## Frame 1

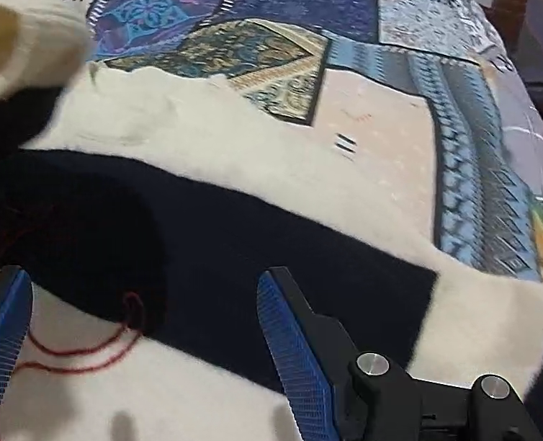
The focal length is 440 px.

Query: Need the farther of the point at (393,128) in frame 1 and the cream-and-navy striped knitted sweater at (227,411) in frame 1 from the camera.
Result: Looks like the point at (393,128) in frame 1.
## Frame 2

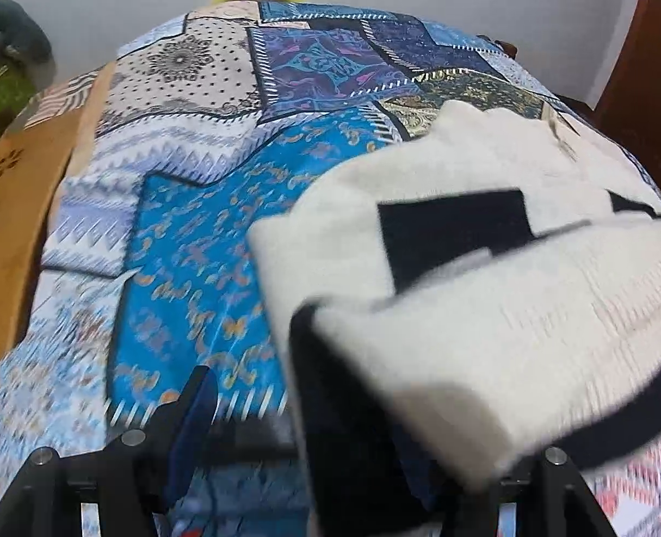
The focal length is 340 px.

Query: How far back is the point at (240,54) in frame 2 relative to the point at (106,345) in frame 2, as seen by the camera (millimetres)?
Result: The gap is 226 millimetres.
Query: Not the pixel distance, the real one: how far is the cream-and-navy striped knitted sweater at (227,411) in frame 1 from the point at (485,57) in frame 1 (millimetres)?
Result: Roughly 531 millimetres in a straight line.
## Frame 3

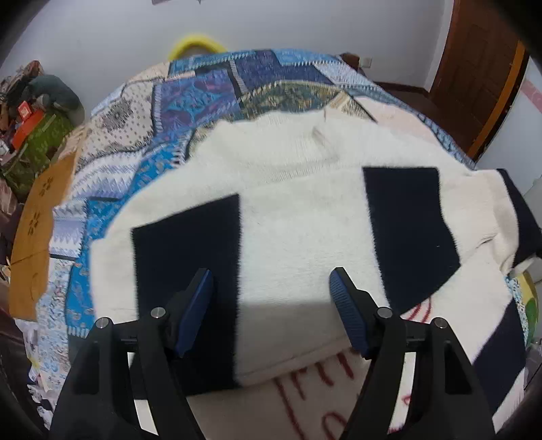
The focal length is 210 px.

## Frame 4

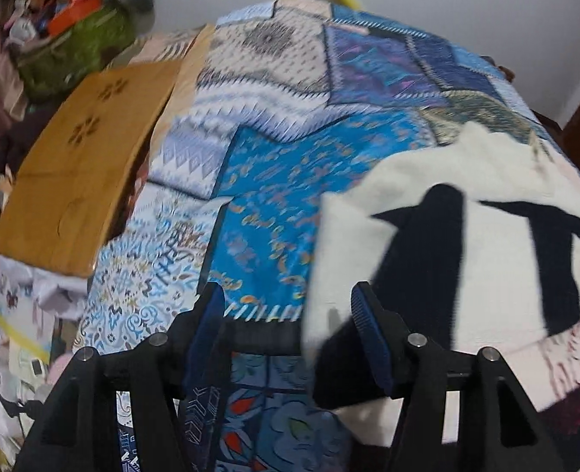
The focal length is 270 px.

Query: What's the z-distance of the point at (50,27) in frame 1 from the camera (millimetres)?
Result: It's about 100 millimetres away.
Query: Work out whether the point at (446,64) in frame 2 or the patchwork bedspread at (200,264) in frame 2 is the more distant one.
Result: The point at (446,64) in frame 2 is deeper.
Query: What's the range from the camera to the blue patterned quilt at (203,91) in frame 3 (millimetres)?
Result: The blue patterned quilt at (203,91) in frame 3 sits about 382 millimetres away.
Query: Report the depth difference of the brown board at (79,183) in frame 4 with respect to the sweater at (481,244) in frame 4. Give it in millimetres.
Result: I'd say 147 millimetres.
